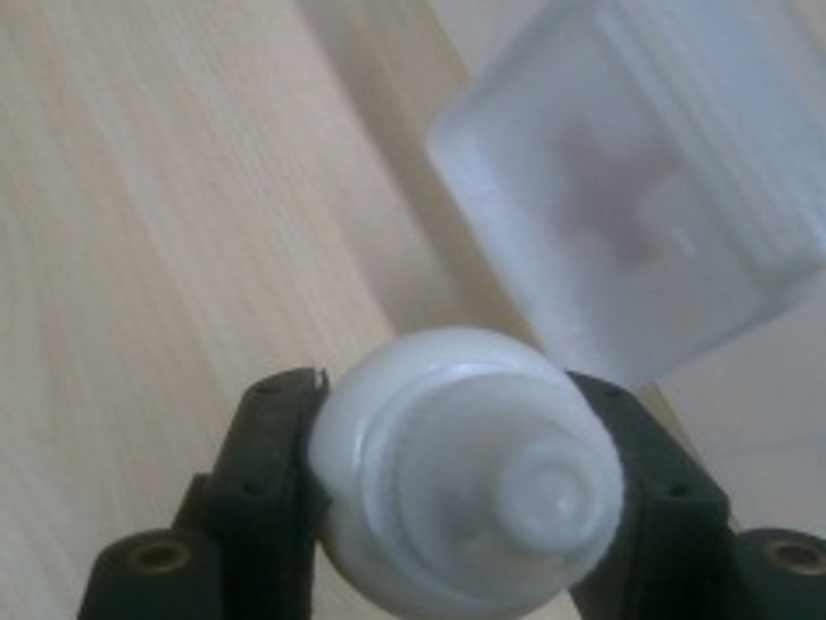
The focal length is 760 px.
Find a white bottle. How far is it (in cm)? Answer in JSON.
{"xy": [467, 467], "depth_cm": 7.1}
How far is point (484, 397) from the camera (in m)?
0.074
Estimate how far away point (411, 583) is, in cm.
7.7
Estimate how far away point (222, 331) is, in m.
0.206
